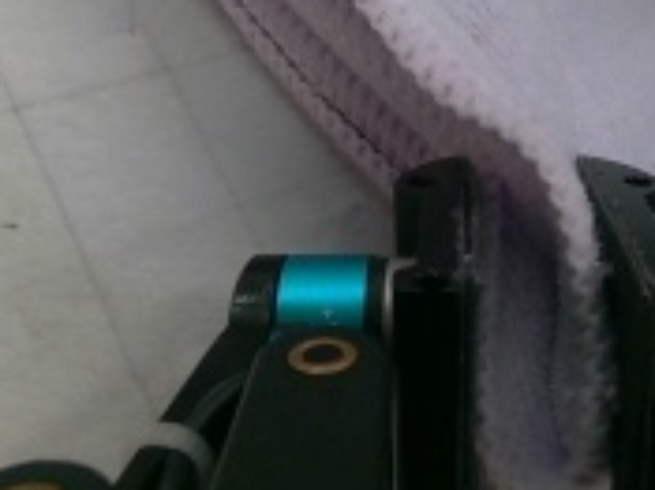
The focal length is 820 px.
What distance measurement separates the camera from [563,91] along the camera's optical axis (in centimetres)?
12.4

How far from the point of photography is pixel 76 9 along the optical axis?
119 millimetres

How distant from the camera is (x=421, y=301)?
7.4 cm

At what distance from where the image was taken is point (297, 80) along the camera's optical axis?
104mm

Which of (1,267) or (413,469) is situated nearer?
(413,469)

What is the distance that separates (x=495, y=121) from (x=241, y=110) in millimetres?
41

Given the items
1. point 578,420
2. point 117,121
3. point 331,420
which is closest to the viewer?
point 331,420

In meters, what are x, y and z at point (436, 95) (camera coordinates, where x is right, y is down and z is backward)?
(0.013, -0.017, -0.092)

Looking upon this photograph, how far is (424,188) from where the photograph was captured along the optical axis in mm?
88

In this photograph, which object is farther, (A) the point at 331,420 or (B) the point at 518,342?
(B) the point at 518,342

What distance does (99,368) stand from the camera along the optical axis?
9.9cm

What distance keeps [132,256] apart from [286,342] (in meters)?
0.039

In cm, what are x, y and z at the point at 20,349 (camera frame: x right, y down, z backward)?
(-3.4, 1.1, -9.8)

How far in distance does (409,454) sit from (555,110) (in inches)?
2.54

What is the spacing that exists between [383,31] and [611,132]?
0.048m

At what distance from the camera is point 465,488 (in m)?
0.082

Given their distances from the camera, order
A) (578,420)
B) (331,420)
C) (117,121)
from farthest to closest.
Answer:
(117,121) > (578,420) > (331,420)

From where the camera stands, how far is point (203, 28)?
115 millimetres

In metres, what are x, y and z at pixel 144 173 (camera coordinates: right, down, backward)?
(-0.023, -0.009, -0.110)

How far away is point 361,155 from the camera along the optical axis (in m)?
0.101

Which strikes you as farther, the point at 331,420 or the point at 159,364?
the point at 159,364

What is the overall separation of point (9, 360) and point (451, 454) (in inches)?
2.01

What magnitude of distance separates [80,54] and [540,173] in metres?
0.066
